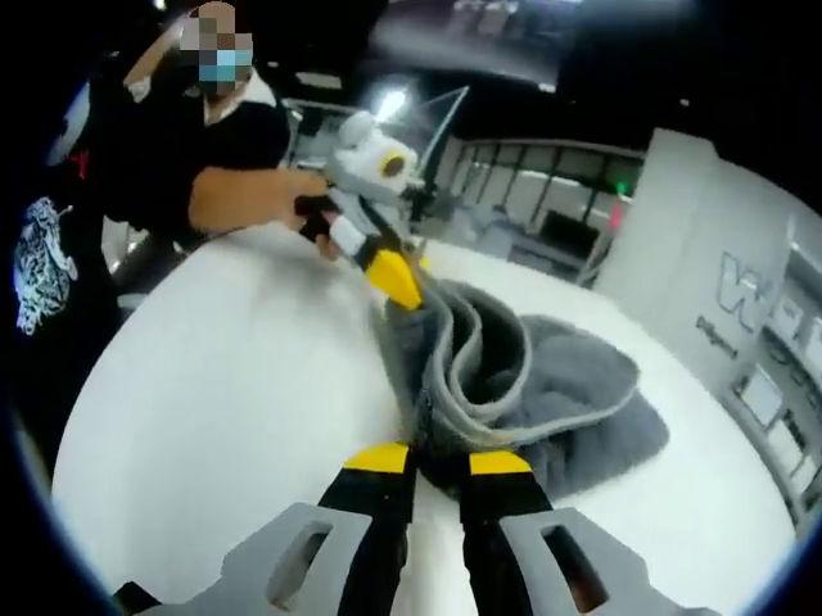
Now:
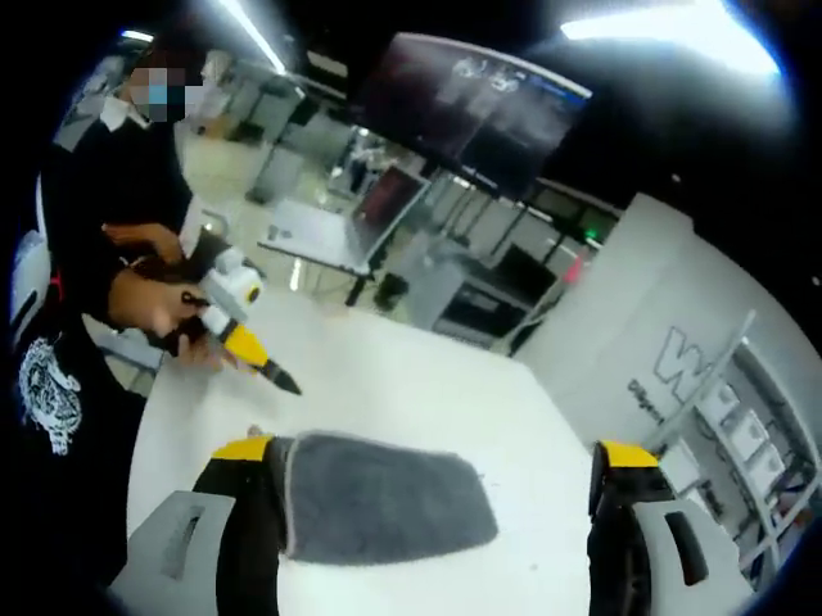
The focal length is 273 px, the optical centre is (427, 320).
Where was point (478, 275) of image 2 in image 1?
[525, 236]
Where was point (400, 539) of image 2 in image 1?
[577, 447]
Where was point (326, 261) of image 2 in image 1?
hidden
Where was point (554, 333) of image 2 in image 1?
[613, 282]
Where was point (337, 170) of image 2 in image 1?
hidden
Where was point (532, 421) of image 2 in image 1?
[634, 336]
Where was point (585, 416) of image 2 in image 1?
hidden
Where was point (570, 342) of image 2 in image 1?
[630, 290]
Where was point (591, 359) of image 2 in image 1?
[654, 304]
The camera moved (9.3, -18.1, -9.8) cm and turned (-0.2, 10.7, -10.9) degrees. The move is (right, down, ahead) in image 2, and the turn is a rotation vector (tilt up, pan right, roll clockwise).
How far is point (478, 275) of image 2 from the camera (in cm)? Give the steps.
Match in image 1: (525, 236)
Lens distortion: too large to triangulate
Depth by eye ≈ 236.6 cm
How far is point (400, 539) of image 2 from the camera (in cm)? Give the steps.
Match in image 1: (577, 447)
Lens distortion: too large to triangulate
Depth by eye ≈ 27.0 cm
